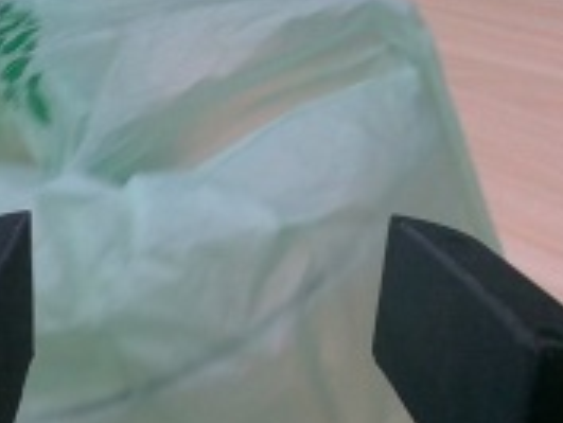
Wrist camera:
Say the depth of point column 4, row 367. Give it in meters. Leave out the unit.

0.079

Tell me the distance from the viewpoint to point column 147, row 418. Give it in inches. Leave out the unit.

6.3

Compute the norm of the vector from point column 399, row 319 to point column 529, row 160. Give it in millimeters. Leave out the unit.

285

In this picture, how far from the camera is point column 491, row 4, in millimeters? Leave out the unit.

475

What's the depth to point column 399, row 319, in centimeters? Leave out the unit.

10.1

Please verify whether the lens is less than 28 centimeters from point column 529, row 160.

No.

